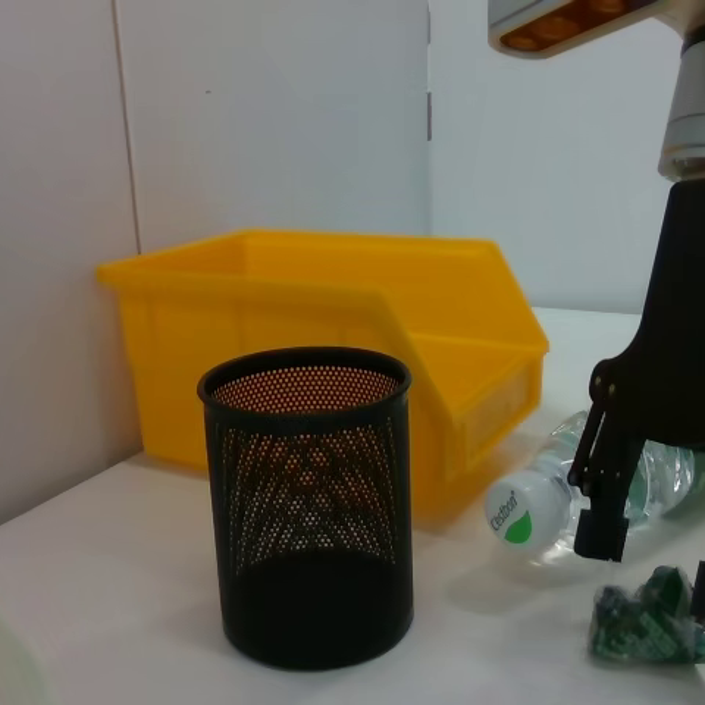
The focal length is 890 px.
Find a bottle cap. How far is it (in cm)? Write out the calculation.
Pixel: (526, 507)
Edge pixels: (496, 483), (557, 538)
Apparent size = sqrt((557 - 496)**2 + (538 - 483)**2) = 82 px
True size ~ 3.4 cm
Distance = focal length * true size / apparent size = 890 * 3.4 / 82 = 36.9 cm
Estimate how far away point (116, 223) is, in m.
0.525
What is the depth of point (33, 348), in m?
0.482
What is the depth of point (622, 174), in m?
0.794
